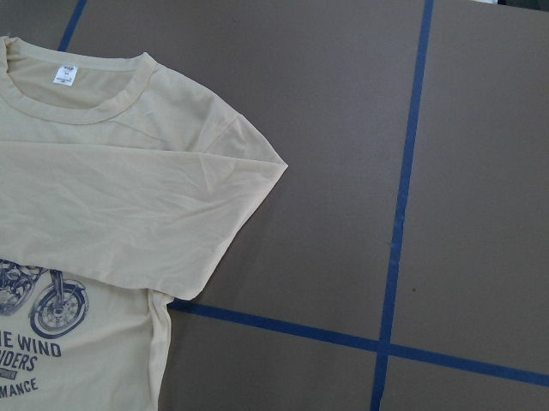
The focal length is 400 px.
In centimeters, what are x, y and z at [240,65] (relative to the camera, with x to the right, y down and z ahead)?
(-3.9, -15.4, 44.0)

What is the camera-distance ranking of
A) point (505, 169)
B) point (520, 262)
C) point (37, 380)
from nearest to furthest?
point (37, 380), point (520, 262), point (505, 169)

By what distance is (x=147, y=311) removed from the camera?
36.7 cm

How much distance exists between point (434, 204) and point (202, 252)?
0.758ft

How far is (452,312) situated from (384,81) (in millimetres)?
246

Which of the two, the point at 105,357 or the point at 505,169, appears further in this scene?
the point at 505,169

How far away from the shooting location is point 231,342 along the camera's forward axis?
360mm

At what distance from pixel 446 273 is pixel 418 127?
153mm

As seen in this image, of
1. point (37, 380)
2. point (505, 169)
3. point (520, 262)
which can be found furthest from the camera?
point (505, 169)

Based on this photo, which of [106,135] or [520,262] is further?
[106,135]

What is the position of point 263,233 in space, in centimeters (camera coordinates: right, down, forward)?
(-1.2, 2.9, 38.9)

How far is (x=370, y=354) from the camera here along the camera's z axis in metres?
0.354

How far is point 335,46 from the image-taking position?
1.458ft

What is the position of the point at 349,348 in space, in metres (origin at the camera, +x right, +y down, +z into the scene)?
(0.066, 0.129, 0.356)

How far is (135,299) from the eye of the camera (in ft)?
1.213

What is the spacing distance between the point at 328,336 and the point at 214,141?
0.734 ft

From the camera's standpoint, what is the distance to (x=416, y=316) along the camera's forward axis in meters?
0.363

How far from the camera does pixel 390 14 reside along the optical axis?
455 mm

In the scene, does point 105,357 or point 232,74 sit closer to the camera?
point 105,357

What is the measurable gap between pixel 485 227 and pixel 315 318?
187 mm

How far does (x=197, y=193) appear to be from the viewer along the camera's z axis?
399 millimetres

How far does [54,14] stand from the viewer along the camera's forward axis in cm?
46.4

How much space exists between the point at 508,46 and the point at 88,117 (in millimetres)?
467
